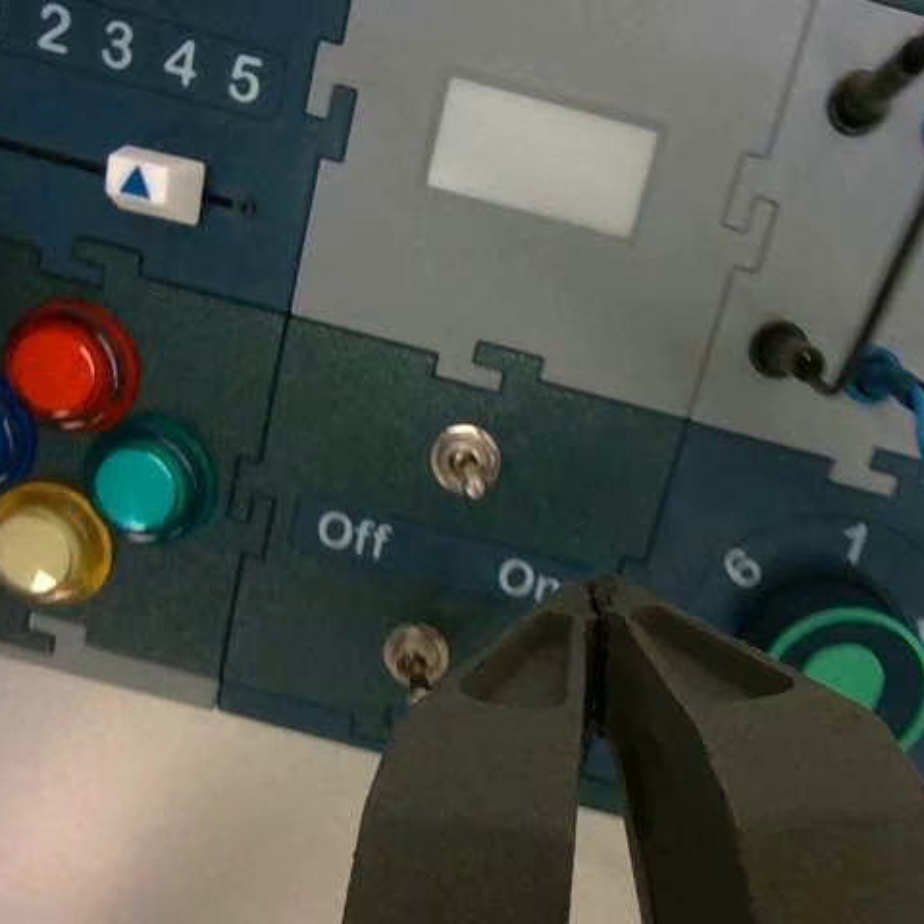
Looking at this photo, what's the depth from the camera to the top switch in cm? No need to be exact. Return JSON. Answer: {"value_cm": 20}
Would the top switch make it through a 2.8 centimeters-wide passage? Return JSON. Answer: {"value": true}
